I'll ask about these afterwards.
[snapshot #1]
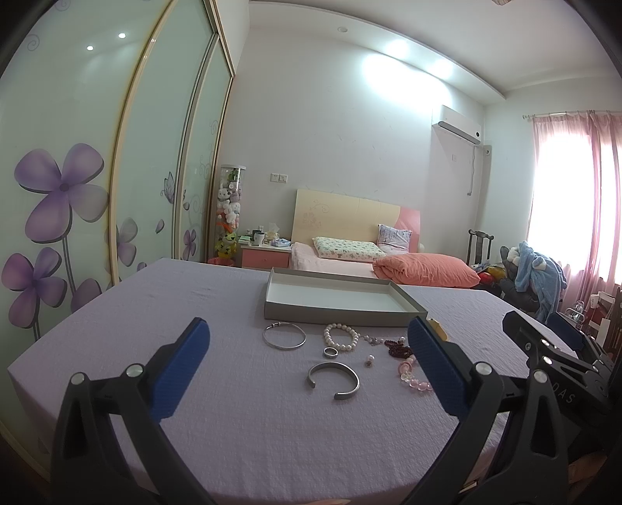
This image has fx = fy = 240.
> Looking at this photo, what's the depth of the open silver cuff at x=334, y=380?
0.28 metres or so.
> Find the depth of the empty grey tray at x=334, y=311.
Its depth is about 0.42 metres.
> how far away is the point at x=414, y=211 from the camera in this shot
Around 2.64 metres.
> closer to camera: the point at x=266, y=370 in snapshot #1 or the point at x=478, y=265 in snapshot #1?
the point at x=266, y=370 in snapshot #1
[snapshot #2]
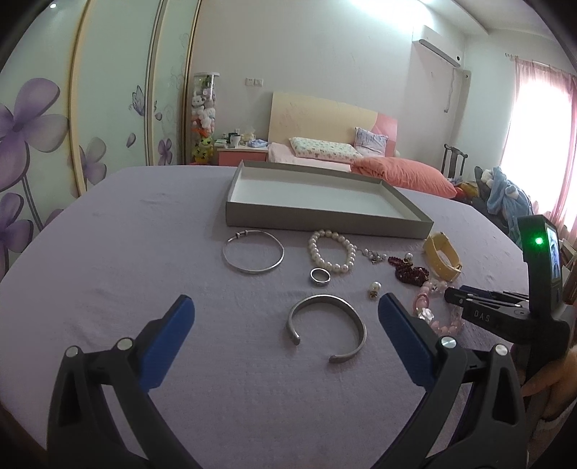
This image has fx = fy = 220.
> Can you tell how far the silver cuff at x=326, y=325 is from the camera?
The depth is 0.18 metres.
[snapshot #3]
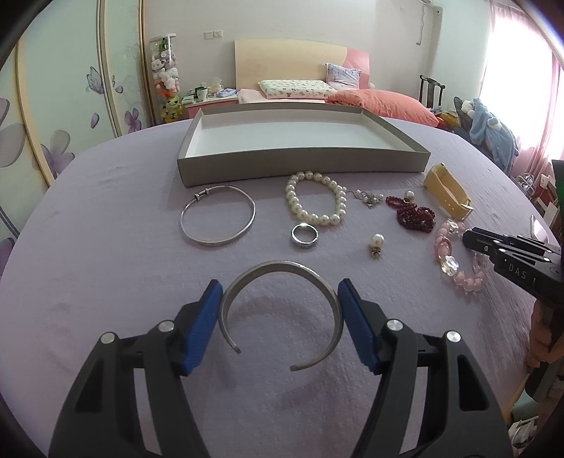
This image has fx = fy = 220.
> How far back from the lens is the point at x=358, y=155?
The depth is 0.23 metres.
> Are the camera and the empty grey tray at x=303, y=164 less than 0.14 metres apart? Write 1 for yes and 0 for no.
0
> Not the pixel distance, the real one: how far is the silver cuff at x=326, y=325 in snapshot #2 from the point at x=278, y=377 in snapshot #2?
The distance is about 0.06 metres.
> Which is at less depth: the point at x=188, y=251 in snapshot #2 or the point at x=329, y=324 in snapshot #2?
It's the point at x=329, y=324 in snapshot #2.
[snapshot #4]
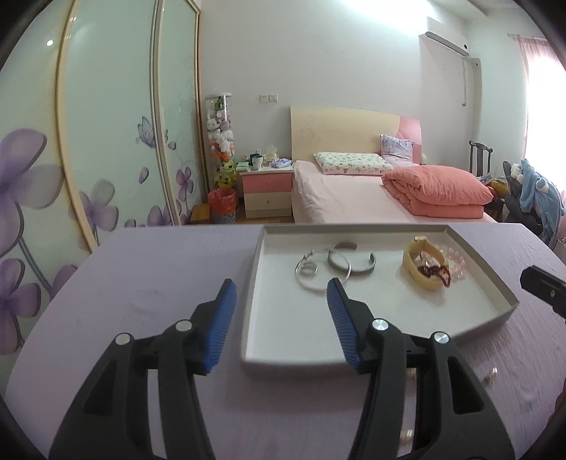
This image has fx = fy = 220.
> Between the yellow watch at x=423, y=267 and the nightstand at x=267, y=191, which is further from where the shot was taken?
That's the nightstand.
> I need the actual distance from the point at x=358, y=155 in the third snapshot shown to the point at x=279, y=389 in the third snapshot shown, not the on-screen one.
roughly 0.23 metres
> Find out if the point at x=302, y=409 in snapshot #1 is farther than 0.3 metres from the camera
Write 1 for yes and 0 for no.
0
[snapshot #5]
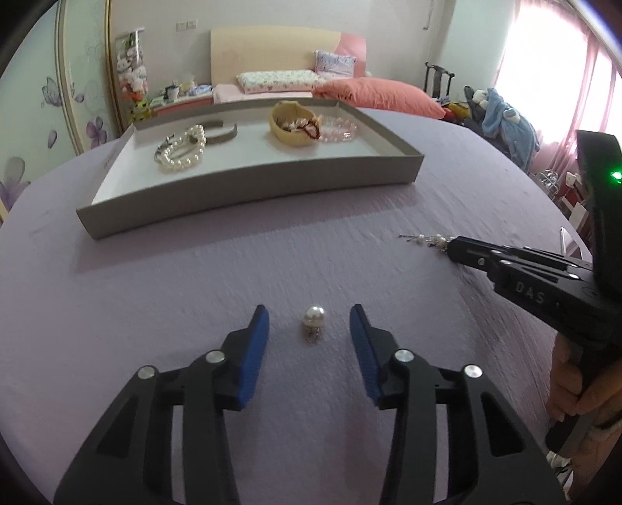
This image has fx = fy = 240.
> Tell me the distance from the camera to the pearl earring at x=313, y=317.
Depth: 0.12 metres.
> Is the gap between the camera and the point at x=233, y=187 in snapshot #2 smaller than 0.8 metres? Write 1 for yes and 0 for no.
1
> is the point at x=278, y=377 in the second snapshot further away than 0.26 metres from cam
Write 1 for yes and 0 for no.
0
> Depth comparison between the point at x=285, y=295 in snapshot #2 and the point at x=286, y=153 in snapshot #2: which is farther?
The point at x=286, y=153 in snapshot #2 is further away.
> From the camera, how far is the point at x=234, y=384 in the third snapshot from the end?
I'd say 0.10 metres.
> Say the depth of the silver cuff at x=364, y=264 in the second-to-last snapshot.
Looks like 0.28 metres.
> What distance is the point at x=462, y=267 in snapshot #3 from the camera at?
Around 0.15 metres.
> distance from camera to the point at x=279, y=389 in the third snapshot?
It's 0.10 metres away.
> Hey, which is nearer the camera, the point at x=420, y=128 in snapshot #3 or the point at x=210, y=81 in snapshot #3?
The point at x=420, y=128 in snapshot #3 is in front.
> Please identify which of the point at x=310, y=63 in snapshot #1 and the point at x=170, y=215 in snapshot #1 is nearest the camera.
It's the point at x=170, y=215 in snapshot #1.
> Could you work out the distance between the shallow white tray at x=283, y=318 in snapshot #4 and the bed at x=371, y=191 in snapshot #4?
1.40 metres or so.
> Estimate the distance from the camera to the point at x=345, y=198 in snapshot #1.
The depth is 2.49 metres.
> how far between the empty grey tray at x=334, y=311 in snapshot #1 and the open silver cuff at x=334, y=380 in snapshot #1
approx 0.15 metres
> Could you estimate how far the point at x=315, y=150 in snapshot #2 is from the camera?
Its depth is about 1.84 metres.
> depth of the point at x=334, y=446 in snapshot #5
Roughly 0.09 metres from the viewpoint.
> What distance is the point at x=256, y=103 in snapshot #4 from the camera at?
Estimated at 1.85 metres.
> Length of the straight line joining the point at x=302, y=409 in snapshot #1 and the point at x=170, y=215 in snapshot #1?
1.59 metres
